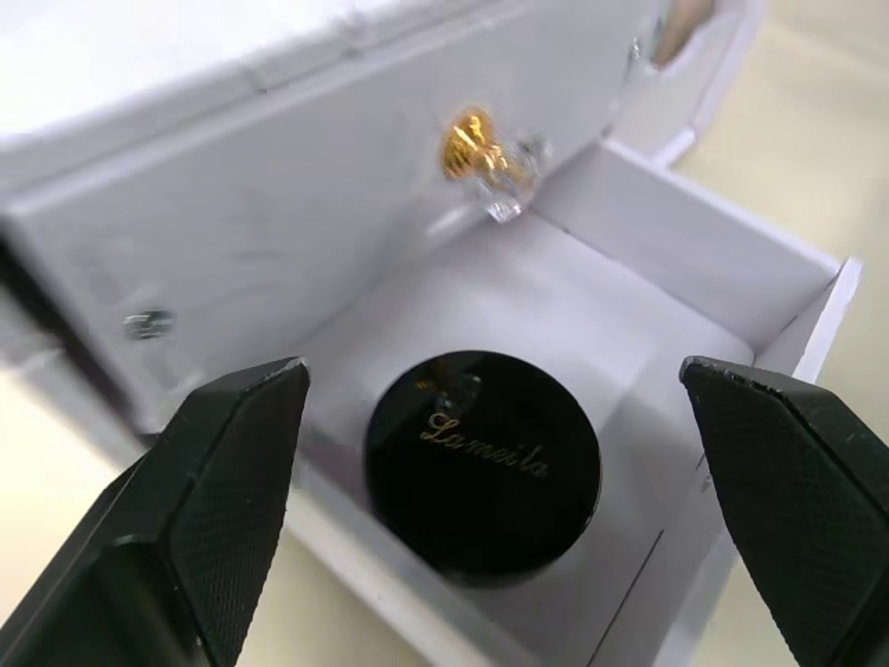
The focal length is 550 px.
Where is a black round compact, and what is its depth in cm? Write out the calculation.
Location: (482, 467)
Edge pixels: (397, 380), (567, 550)
Size in the image = √((567 - 397)² + (550 - 380)²) = 240 px
Real size ≈ 4.2 cm
Distance from the camera = focal length × real size / size in the image = 550 × 4.2 / 240 = 9.6 cm
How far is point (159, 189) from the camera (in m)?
0.068
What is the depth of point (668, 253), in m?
0.179
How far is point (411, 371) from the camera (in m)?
0.103
